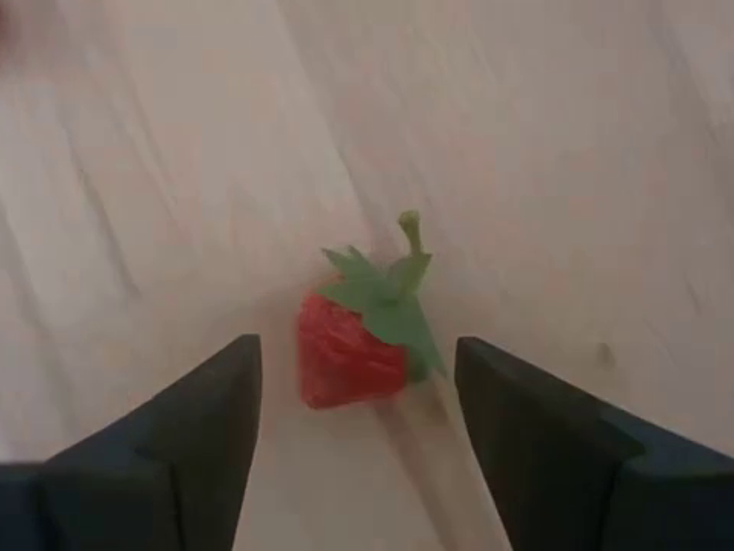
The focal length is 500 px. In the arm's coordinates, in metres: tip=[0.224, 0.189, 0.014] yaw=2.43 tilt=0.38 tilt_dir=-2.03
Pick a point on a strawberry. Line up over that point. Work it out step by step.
Strawberry: pixel (366, 349)
Where the gripper would land: (370, 353)
Gap right in the image ~ -0.001 m
Gap up in the image ~ 0.001 m
Image right, in the arm's axes = (cos(yaw), sin(yaw)) = (cos(2.43), sin(2.43)) = (-0.757, 0.653)
Image up, in the arm's axes = (-sin(yaw), cos(yaw)) = (-0.653, -0.757)
Move = gap right * image right + gap up * image up = -0.001 * (-0.757, 0.653) + 0.001 * (-0.653, -0.757) = (0.000, -0.001) m
New position = tip + move = (0.224, 0.189) + (0.000, -0.001) = (0.224, 0.188) m
Distance to move = sqrt(0.000**2 + (-0.001)**2) = 0.001 m
Lined up already (within 0.02 m)? 0.001 < 0.02, so yes
